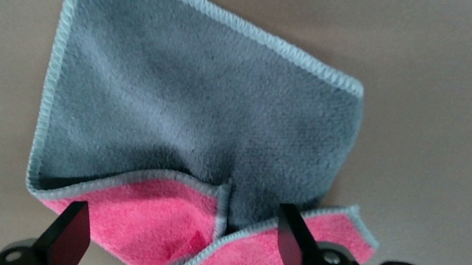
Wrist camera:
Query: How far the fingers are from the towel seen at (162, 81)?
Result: 68 millimeters
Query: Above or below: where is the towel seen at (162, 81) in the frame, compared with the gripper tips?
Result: above
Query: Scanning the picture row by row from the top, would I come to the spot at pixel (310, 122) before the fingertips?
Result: yes
